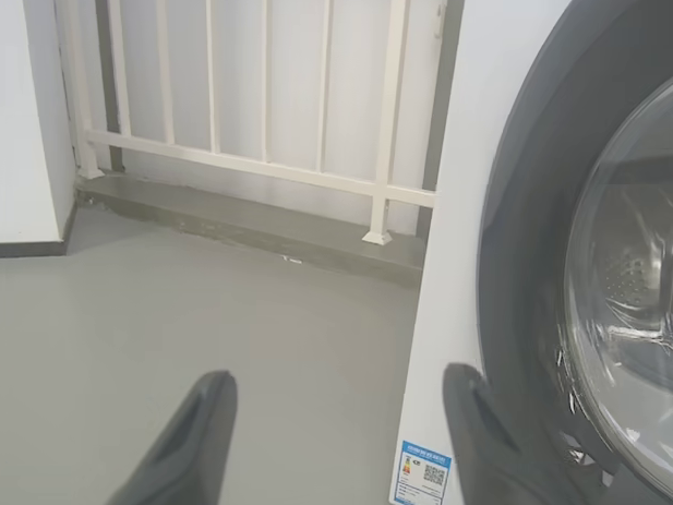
- farther one between the spot at pixel (477, 112) and the spot at pixel (189, 79): The spot at pixel (189, 79).
- measured depth of the spot at pixel (322, 31): 1.50 m.
- the spot at pixel (229, 28) camera depth: 1.60 m.
- farther item, the spot at pixel (601, 389) vs the spot at pixel (188, 48): The spot at pixel (188, 48).
- the spot at pixel (116, 110) / the spot at pixel (188, 48) distance: 0.35 m.
- the spot at pixel (229, 28) to the spot at pixel (189, 79) dist: 0.20 m.
- sensor-to-spot at pixel (116, 110) distance: 1.83 m.
- the spot at pixel (477, 112) / the spot at pixel (322, 31) distance: 1.08 m.
